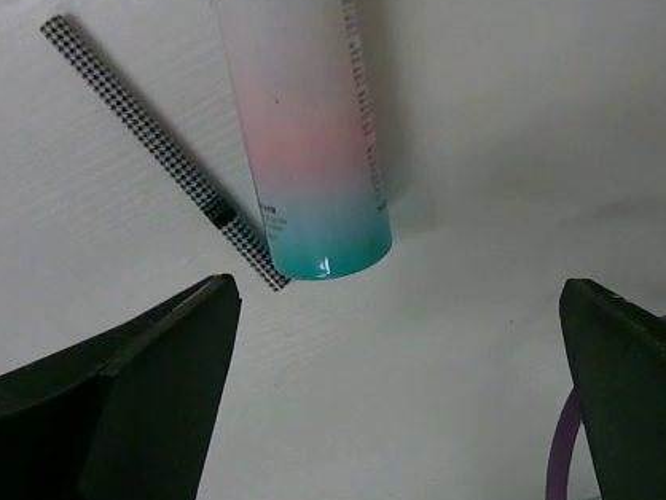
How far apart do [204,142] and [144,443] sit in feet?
0.510

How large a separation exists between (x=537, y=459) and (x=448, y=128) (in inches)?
6.57

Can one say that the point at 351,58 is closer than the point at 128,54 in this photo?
Yes

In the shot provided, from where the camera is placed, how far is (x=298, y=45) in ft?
0.599

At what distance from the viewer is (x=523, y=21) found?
210mm

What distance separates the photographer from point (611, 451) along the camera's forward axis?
111mm

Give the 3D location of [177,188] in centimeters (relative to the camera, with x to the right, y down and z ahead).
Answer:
(-6.0, -2.4, 24.9)

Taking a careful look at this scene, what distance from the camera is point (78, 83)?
0.234m

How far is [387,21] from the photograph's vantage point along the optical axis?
0.703ft

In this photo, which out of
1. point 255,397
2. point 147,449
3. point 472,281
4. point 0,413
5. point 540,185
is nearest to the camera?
point 0,413

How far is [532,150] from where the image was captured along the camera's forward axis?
230 millimetres

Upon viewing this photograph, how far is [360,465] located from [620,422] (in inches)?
8.37

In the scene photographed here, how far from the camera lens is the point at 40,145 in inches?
9.67

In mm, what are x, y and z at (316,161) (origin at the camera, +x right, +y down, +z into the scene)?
(-5, -28, 197)

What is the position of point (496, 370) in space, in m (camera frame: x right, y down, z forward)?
(0.072, 0.053, 0.274)

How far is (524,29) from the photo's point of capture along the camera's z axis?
211mm

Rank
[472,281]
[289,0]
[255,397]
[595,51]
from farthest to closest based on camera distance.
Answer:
1. [255,397]
2. [472,281]
3. [595,51]
4. [289,0]

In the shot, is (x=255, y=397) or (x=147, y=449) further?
(x=255, y=397)

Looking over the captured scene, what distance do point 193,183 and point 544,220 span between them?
0.136 m

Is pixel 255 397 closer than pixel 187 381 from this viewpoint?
No

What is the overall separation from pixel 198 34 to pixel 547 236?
0.153 metres

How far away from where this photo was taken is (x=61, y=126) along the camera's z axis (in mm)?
241

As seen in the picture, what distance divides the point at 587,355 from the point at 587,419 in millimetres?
13
